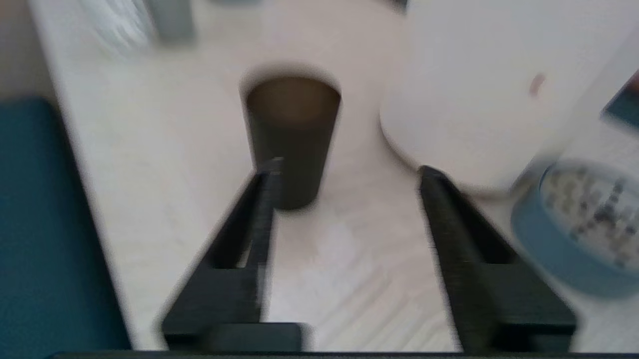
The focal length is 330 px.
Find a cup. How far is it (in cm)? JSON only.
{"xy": [292, 139], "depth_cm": 25.0}
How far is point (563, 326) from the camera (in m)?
0.067
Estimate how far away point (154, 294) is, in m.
0.261
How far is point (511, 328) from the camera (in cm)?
6.8
